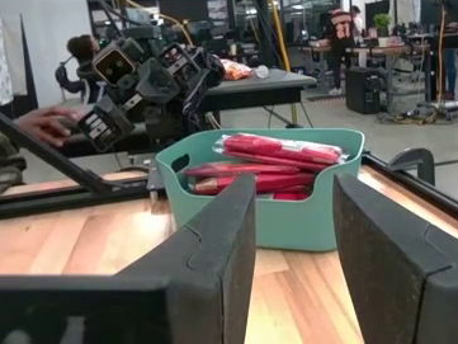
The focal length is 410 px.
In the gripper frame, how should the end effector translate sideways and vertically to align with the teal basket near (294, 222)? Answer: 1.2 inches to the right and 9.2 inches down.
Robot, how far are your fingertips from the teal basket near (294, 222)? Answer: 15.7 inches.
